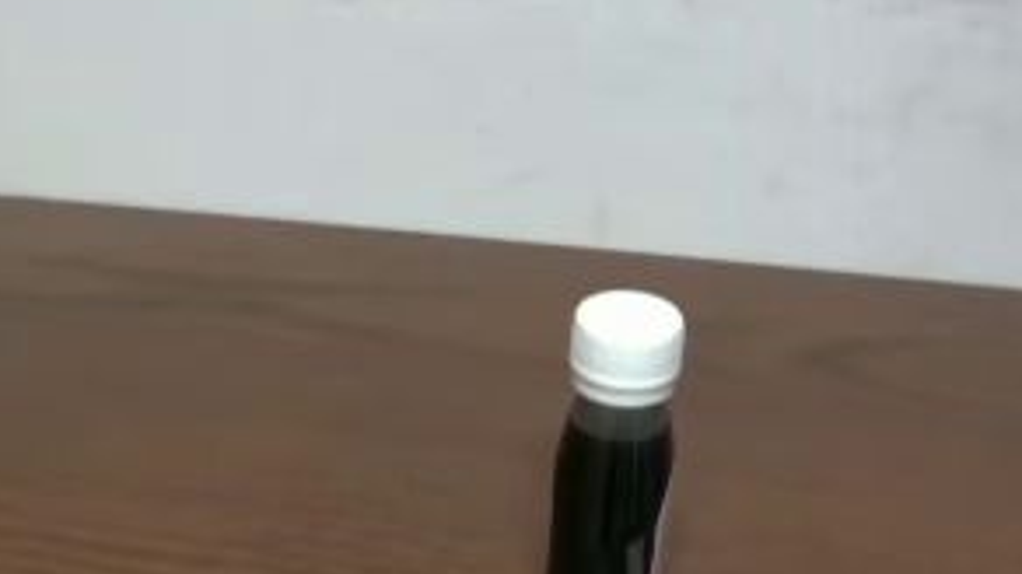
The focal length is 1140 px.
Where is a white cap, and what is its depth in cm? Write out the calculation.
Pixel: (628, 337)
Edge pixels: (628, 292), (628, 404)
Apparent size = 404 - 292 = 112 px
Physical size: about 3.1 cm
Depth = focal length * physical size / apparent size = 1140 * 3.1 / 112 = 31.6 cm
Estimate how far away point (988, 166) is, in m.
0.554
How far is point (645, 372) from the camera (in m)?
0.298
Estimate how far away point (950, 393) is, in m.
0.498
